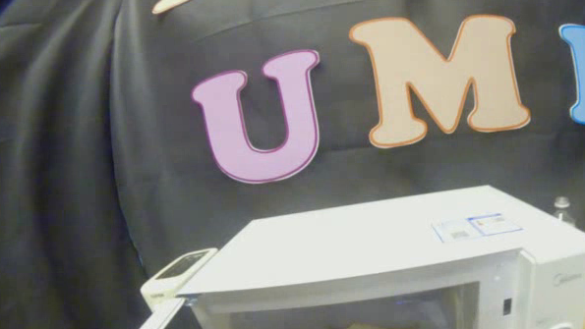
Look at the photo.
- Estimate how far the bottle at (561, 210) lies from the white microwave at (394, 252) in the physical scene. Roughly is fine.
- Just about 459 mm.
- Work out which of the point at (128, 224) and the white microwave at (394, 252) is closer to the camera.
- The white microwave at (394, 252) is the nearer one.
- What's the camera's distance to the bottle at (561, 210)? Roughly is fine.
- It's 447 mm away.
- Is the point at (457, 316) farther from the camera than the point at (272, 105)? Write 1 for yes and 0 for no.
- 0
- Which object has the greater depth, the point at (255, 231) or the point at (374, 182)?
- The point at (374, 182) is more distant.
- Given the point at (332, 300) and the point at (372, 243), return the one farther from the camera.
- The point at (372, 243) is the more distant one.
